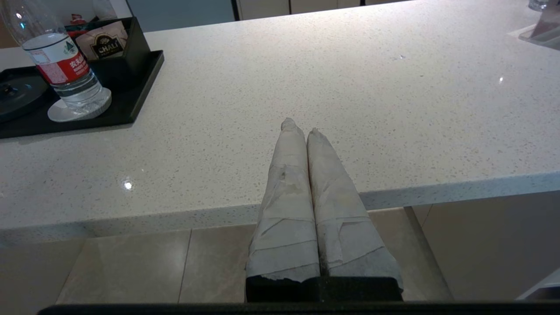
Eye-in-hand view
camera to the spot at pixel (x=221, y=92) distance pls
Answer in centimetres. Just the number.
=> 50.6
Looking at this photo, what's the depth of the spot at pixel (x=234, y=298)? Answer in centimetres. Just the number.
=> 106.1
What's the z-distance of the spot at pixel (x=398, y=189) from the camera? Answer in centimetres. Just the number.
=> 33.6
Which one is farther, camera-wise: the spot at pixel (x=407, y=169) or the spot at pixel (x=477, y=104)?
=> spot at pixel (x=477, y=104)
